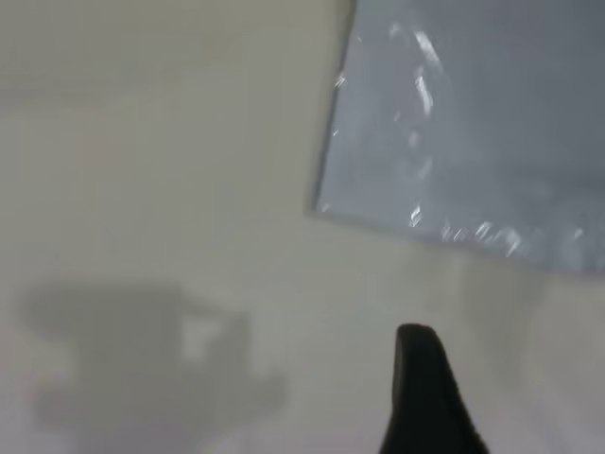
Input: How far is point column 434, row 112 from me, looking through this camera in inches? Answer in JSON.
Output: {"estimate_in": 17.7}
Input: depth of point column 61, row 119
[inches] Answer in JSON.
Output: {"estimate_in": 15.3}
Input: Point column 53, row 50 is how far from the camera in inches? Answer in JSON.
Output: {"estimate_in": 15.4}
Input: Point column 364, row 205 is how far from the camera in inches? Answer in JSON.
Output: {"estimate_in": 17.3}
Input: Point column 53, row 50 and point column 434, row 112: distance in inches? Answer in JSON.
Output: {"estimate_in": 10.9}
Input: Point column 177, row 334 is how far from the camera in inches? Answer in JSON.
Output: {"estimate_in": 15.4}
